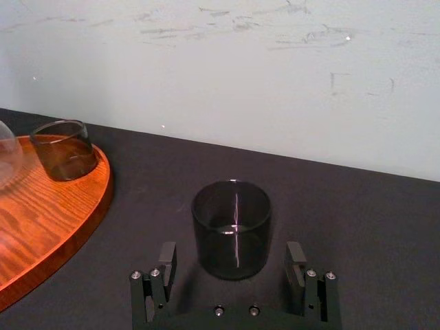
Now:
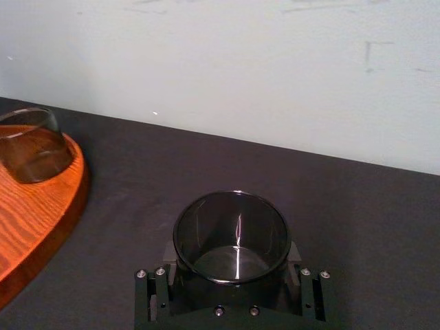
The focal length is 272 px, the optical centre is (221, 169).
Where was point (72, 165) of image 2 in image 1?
[97, 167]
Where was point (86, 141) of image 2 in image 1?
[105, 148]
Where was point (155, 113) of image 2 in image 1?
[163, 126]
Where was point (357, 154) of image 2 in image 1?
[329, 158]
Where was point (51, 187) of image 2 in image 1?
[82, 183]
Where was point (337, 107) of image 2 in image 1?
[312, 121]
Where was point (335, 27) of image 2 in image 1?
[307, 61]
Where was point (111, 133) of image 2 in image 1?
[126, 142]
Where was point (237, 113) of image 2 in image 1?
[233, 125]
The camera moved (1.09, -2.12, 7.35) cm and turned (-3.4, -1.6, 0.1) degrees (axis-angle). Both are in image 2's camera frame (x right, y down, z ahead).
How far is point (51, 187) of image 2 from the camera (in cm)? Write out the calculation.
In image 1: (82, 183)
Lens distortion: small
Without the rotation = (82, 183) rotated by (3.4, 1.6, -0.1) degrees = (92, 167)
Shift in x = 92 − 51 = 41 px
Pixels from centre = 92 − 221 = -129 px
Depth = (focal length × move right − pixels from centre × move ahead) ÷ shift = (272 × 1.09 − (-129) × 7.35) ÷ 41 = (296.48 − (-948.15)) ÷ 41 = 1244.63 ÷ 41 = 30.4 cm
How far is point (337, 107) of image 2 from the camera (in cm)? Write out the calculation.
In image 1: (312, 121)
Lens distortion: small
Without the rotation = (312, 121) rotated by (3.4, 1.6, -0.1) degrees = (322, 103)
Shift in x = 322 − 337 = -15 px
Pixels from centre = 322 − 221 = 101 px
Depth = (focal length × move right − pixels from centre × move ahead) ÷ shift = (272 × 1.09 − 101 × 7.35) ÷ (-15) = (296.48 − 742.35) ÷ (-15) = -445.87 ÷ (-15) = 29.7 cm
